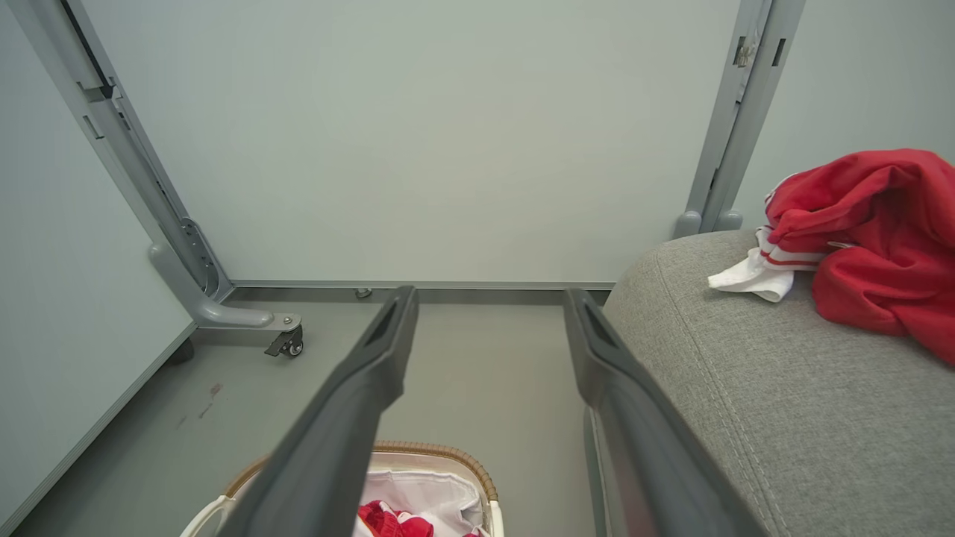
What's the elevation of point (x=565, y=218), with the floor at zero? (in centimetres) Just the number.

22.0

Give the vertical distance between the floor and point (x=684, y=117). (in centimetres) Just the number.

38.8

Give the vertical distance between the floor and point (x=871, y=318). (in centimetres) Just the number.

36.5

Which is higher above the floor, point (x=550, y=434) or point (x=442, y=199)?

point (x=442, y=199)

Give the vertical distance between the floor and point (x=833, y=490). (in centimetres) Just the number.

33.6

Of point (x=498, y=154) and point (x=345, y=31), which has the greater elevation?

point (x=345, y=31)

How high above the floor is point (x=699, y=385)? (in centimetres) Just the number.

31.4

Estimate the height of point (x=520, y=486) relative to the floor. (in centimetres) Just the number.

0.0

